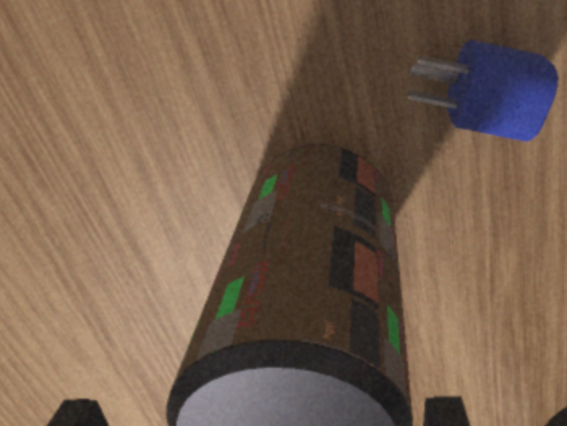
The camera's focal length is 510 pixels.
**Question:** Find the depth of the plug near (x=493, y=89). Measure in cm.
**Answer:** The camera is 16.3 cm from the plug near (x=493, y=89).

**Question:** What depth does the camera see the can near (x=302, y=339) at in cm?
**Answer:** It's 11.9 cm away.

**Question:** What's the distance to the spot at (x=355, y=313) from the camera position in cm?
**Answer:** It's roughly 13.1 cm from the lens.

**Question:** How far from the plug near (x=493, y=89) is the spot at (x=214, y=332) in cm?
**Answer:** It's about 11.7 cm.

